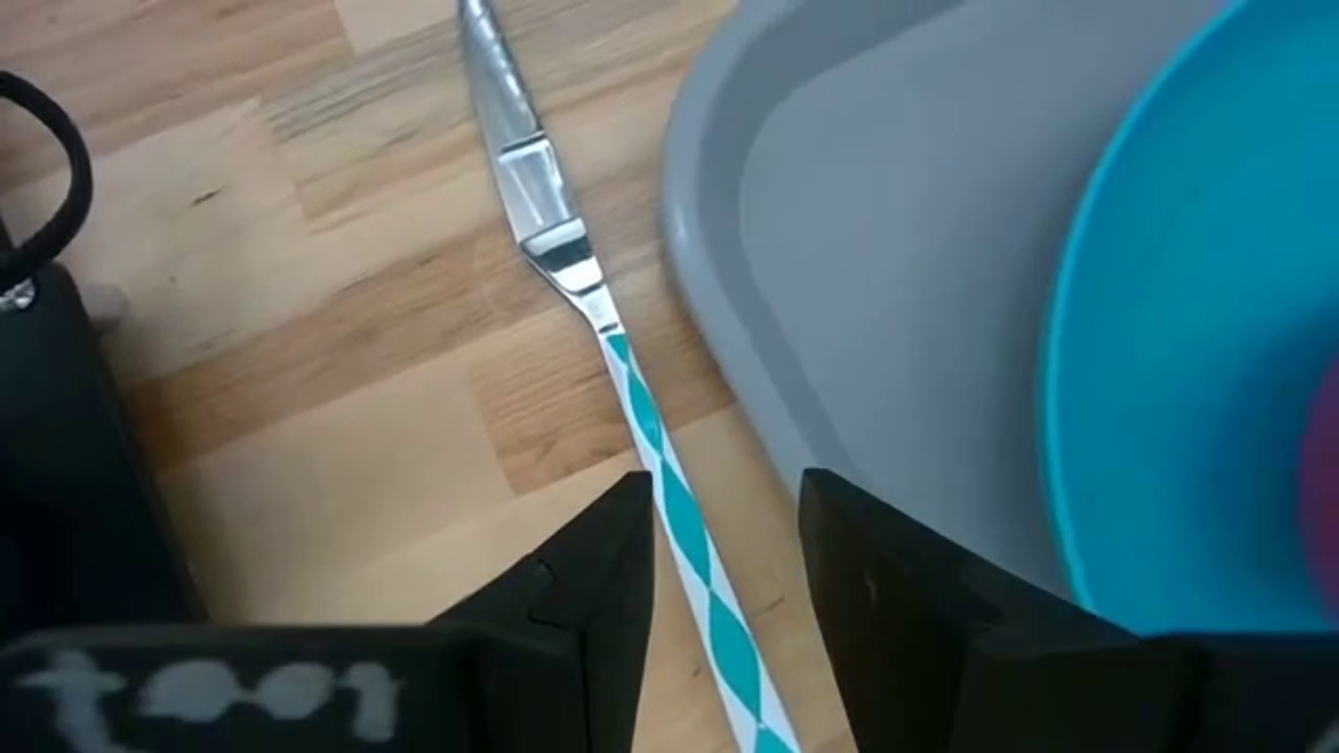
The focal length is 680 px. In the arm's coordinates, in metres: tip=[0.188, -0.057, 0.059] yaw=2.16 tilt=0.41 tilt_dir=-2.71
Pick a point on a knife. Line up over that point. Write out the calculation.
Knife: at (557, 210)
Going straight down, the gripper lands at: (692, 468)
Error right in the image ~ -0.037 m
Error up in the image ~ 0.072 m
Image right, in the arm's axes = (cos(yaw), sin(yaw)) = (cos(2.16), sin(2.16)) = (-0.556, 0.831)
Image up, in the arm's axes = (-sin(yaw), cos(yaw)) = (-0.831, -0.556)
Move = error right * image right + error up * image up = -0.037 * (-0.556, 0.831) + 0.072 * (-0.831, -0.556) = (-0.039, -0.071) m
Target = tip + move = (0.188, -0.057) + (-0.039, -0.071) = (0.149, -0.128) m
Distance to move = sqrt((-0.039)**2 + (-0.071)**2) = 0.081 m
Lined up already (within 0.02 m)? 0.081 >= 0.02, so no
